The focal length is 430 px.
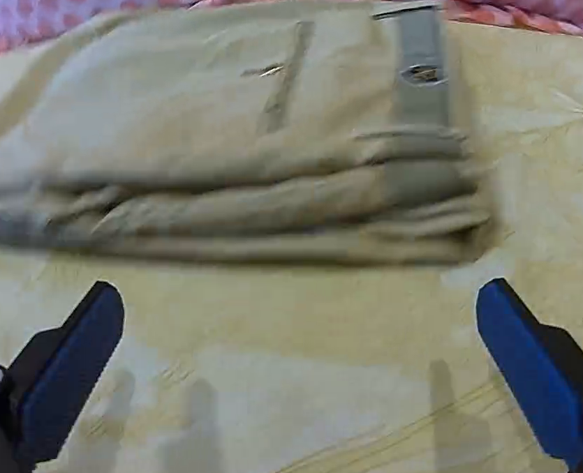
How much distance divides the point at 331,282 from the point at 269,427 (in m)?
0.058

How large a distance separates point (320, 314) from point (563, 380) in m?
0.089

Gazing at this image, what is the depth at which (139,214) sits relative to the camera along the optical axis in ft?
0.536

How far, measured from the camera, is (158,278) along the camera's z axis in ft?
0.534

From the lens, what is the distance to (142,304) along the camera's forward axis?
0.155 metres

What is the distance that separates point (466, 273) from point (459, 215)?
22 millimetres

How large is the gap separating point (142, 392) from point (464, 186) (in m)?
0.136

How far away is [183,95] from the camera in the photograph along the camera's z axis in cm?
23.3

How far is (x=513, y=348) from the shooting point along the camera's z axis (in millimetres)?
89

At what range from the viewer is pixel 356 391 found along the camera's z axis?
12.5 centimetres

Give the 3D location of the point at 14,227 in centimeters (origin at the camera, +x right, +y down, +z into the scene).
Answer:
(-13.2, 0.1, 17.4)

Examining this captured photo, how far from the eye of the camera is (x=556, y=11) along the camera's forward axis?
0.307 meters

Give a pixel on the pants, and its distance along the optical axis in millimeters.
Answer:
[234, 137], 185 millimeters

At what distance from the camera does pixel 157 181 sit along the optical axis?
0.166 metres

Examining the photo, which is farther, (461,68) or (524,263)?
(461,68)

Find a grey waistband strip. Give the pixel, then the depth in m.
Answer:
(419, 74), 0.218 m

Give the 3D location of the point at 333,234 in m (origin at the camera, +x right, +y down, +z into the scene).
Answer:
(0.016, -0.001, 0.162)

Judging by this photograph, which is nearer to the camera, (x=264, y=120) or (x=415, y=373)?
(x=415, y=373)

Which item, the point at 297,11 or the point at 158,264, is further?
the point at 297,11
